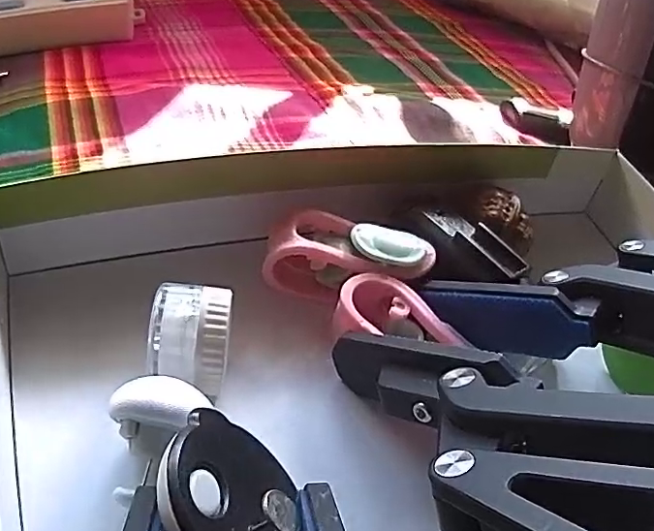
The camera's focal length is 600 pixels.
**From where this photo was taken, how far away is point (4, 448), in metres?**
0.12 m.

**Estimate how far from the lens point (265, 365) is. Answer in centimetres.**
16 cm.

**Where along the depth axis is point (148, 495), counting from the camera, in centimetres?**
10 cm.

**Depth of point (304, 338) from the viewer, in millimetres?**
171 mm.

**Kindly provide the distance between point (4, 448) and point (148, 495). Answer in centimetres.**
4 cm.

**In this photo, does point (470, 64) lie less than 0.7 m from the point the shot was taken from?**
Yes.

